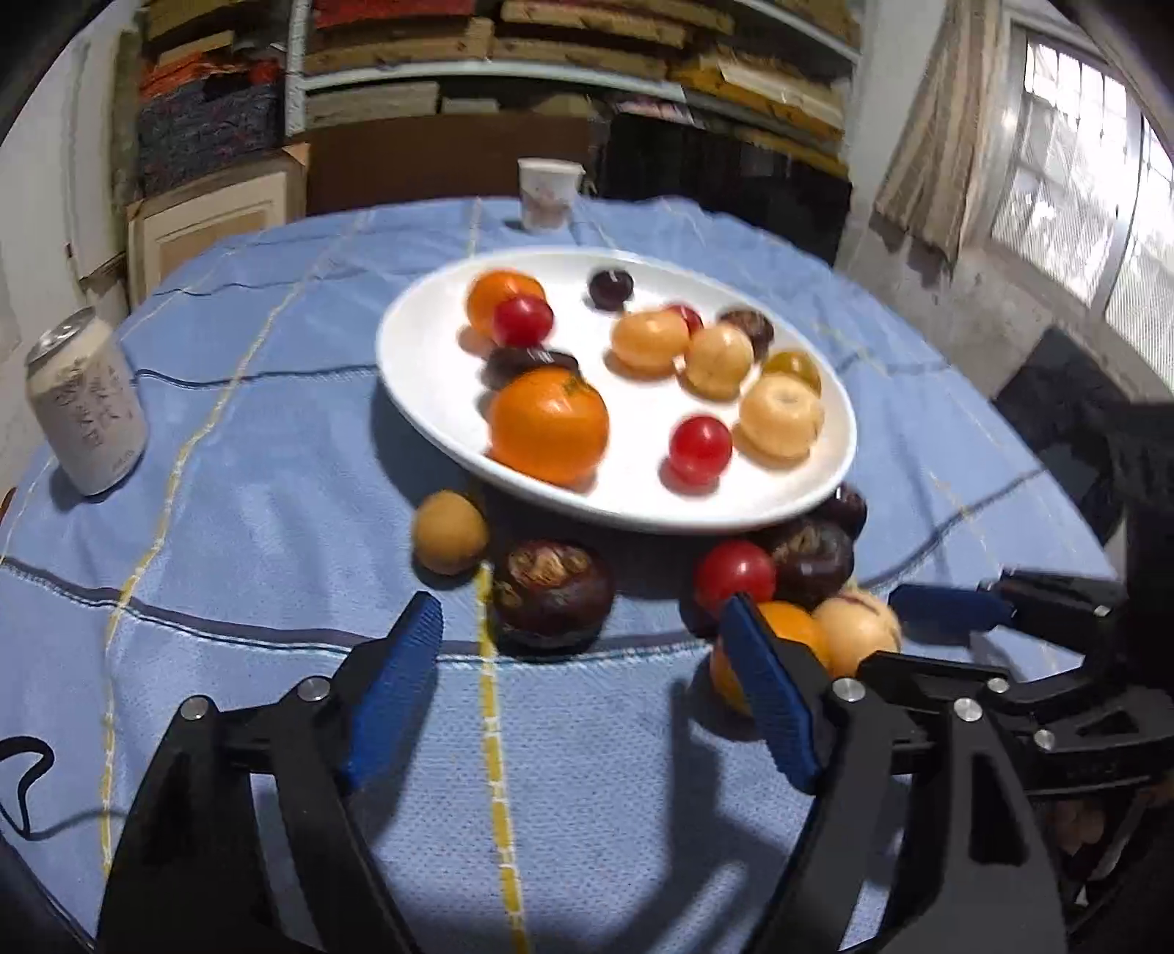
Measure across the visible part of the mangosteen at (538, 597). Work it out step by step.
Physical span ≈ 3.7 cm
Opposite edges: (493, 592), (611, 606)
Apparent span = √((611 − 493)² + (606 − 592)²) = 119 px
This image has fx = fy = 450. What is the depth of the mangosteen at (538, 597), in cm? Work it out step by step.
Depth = focal length × physical span ÷ apparent span = 450 × 3.7 ÷ 119 = 14.0 cm
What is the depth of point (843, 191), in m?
1.225
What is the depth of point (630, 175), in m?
1.092
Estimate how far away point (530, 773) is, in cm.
11.2
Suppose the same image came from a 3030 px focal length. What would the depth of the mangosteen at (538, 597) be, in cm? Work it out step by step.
Depth = focal length × physical span ÷ apparent span = 3030 × 3.7 ÷ 119 = 94.2 cm
